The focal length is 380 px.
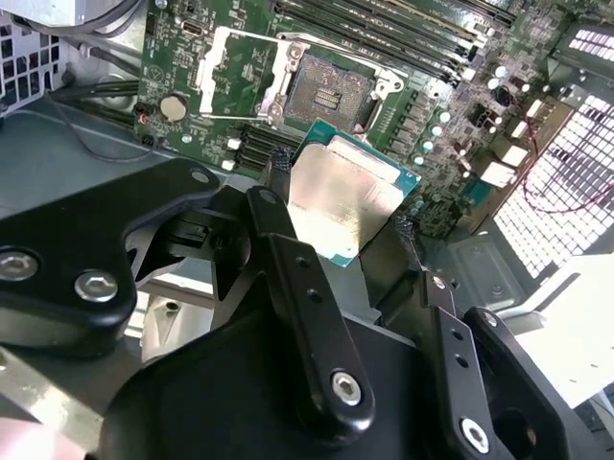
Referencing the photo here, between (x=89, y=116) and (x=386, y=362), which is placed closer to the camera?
(x=386, y=362)

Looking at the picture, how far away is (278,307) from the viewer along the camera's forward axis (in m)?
0.075

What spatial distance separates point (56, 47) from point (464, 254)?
1.164ft

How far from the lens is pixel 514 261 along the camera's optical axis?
0.280 m

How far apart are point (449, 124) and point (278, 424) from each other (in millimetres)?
303

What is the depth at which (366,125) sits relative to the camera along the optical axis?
310mm

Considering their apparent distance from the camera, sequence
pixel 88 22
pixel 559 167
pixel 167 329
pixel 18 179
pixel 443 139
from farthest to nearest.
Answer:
pixel 167 329 > pixel 443 139 > pixel 559 167 > pixel 18 179 > pixel 88 22

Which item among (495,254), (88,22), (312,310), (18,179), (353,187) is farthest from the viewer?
(495,254)

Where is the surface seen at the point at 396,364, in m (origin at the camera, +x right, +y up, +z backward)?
(0.020, -0.029, -0.082)

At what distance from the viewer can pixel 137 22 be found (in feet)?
0.933

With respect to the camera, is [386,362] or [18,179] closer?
[386,362]

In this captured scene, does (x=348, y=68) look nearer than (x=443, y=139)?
Yes

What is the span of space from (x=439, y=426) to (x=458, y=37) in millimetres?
280

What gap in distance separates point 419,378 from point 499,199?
0.279m

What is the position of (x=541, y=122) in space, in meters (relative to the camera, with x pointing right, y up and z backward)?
(0.182, 0.082, -0.291)

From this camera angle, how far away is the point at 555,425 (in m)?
0.084

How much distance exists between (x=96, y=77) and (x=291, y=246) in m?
0.307

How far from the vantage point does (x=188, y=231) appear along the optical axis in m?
0.103

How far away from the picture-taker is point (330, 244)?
0.506 ft

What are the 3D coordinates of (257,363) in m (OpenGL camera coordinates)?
(-0.008, -0.023, -0.065)

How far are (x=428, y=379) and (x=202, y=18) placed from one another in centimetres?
28.1

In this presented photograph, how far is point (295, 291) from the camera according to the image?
0.249 ft

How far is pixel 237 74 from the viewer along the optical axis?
292 millimetres
